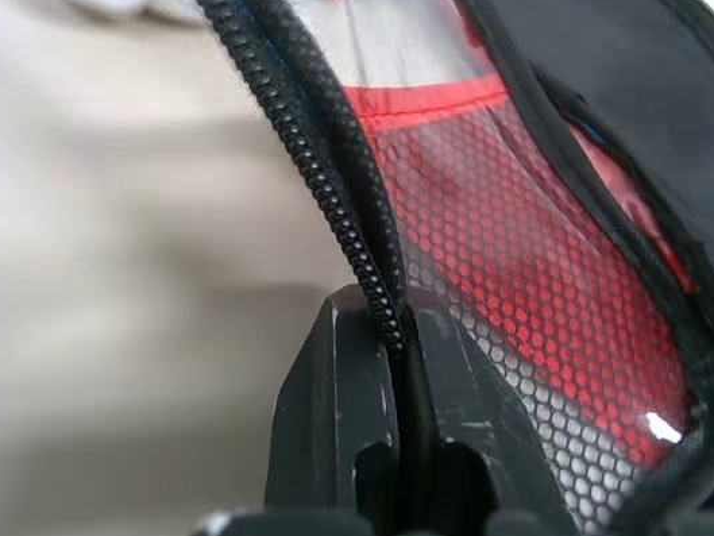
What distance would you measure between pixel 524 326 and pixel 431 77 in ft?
0.243

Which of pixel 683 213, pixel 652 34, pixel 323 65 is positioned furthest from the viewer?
pixel 652 34

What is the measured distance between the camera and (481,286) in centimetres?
11.5

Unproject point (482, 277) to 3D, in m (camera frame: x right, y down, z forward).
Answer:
(0.027, 0.002, 0.116)

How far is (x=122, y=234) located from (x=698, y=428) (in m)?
0.134

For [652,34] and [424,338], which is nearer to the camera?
[424,338]

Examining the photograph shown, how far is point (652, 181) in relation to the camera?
0.460 ft

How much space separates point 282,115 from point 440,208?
0.063 m

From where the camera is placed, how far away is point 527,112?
0.142 m

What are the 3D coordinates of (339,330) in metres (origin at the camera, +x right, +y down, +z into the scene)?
(-0.002, 0.008, 0.072)

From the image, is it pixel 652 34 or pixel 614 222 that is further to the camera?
pixel 652 34

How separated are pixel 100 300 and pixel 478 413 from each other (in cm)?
7.2

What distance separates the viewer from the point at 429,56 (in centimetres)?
15.1

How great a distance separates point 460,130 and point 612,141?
0.044 metres

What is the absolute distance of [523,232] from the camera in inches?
4.93

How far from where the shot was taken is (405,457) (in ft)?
0.216

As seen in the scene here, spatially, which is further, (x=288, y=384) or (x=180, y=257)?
(x=180, y=257)

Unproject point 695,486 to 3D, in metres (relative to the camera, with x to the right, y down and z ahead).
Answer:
(0.070, 0.045, 0.113)

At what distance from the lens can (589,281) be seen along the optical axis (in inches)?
4.99

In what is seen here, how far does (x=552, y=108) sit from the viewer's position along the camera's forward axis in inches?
5.56

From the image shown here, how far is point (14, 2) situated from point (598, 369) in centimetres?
16.5

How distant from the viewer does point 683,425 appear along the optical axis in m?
0.125

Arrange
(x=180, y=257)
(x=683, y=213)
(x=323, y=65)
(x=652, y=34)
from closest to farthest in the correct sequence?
1. (x=323, y=65)
2. (x=180, y=257)
3. (x=683, y=213)
4. (x=652, y=34)
